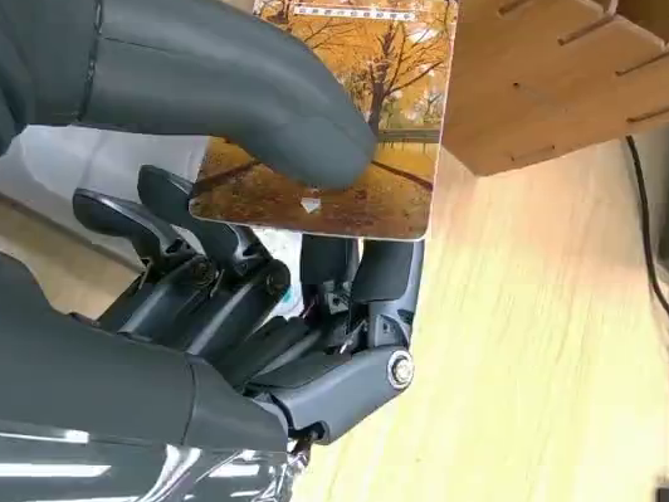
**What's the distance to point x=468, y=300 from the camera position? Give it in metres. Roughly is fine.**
0.28 m

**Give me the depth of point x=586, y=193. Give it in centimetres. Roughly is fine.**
36 cm

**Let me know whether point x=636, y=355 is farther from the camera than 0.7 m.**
No

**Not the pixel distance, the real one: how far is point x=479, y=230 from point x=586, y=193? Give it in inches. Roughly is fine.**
5 in

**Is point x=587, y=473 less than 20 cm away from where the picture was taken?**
No

